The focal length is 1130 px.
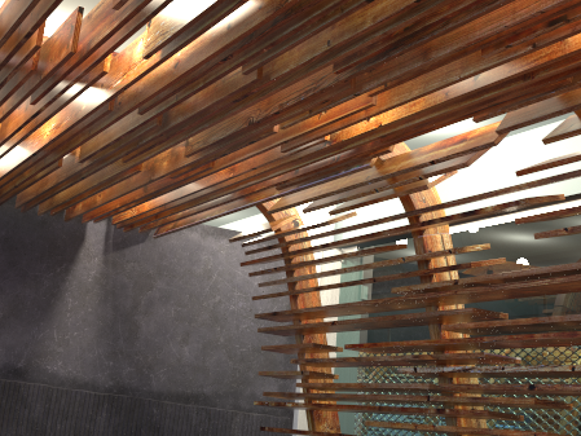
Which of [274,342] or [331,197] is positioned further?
[274,342]

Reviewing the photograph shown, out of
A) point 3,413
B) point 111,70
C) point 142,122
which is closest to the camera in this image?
point 111,70

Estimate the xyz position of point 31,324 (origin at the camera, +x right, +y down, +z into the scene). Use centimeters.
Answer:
(-192, 77, 874)

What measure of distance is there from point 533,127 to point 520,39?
137 inches

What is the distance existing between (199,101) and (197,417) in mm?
4333

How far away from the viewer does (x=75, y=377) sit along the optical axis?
884 cm

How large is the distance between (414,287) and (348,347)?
830 millimetres

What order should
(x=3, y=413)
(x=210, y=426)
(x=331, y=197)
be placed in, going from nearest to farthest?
(x=331, y=197) < (x=3, y=413) < (x=210, y=426)

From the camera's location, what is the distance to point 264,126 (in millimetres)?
5517

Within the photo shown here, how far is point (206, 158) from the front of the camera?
252 inches

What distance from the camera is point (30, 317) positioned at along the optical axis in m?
8.74

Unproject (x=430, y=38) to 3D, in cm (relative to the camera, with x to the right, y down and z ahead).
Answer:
(50, -63, 407)

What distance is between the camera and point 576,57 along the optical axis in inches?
165

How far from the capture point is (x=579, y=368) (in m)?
5.15

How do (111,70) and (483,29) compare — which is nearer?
(483,29)

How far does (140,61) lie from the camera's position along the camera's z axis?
4.89 meters

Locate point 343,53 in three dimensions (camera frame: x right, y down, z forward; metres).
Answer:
(0.21, -0.62, 4.35)

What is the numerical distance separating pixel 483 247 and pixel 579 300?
54.4 inches

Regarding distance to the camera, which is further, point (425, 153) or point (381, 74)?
point (425, 153)

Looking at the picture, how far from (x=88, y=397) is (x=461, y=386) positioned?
3.75m

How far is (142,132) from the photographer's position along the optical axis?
588 cm

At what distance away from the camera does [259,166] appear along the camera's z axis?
643 centimetres

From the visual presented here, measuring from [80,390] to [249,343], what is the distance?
1400 millimetres
